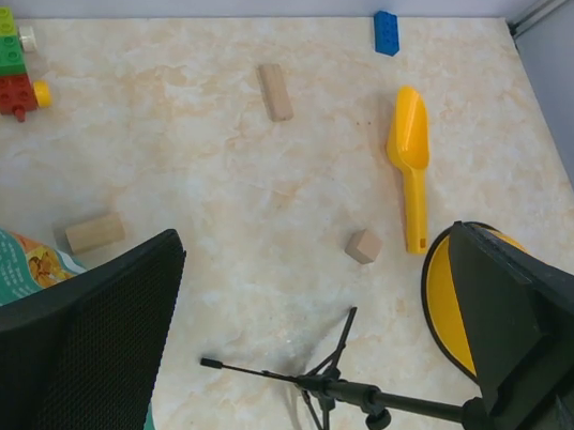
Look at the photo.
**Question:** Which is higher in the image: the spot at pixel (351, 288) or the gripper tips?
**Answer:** The gripper tips.

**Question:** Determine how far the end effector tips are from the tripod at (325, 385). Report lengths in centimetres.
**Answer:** 34.0cm.

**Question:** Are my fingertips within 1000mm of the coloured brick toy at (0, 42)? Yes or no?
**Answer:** Yes.

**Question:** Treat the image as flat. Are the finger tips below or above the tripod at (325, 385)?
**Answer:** Above.

